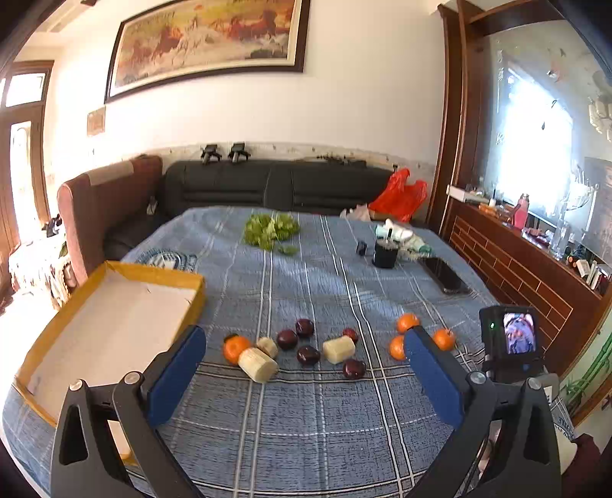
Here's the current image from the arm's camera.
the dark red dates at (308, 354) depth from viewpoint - 0.27 m.
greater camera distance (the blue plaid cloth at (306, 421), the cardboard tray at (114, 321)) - The cardboard tray.
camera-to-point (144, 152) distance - 1.54 m.
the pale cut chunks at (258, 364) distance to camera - 0.24 m.
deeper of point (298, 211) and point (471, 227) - Point (298, 211).
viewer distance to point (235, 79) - 1.35 m.
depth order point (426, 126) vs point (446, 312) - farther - Point (426, 126).
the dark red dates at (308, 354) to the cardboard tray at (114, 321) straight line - 0.31 m.
